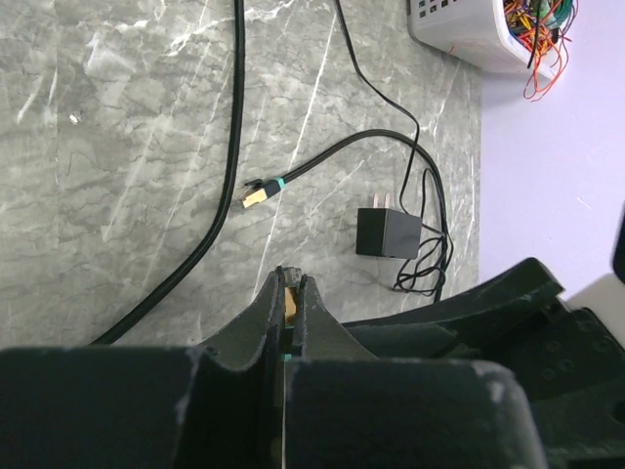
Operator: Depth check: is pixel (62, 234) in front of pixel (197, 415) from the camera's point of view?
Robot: no
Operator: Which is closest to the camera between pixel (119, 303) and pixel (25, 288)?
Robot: pixel (25, 288)
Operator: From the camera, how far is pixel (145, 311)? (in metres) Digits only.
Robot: 0.205
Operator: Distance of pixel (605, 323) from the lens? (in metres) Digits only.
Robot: 0.154
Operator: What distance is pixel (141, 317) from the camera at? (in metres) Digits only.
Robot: 0.204
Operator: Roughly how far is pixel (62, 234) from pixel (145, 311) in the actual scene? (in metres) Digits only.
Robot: 0.056
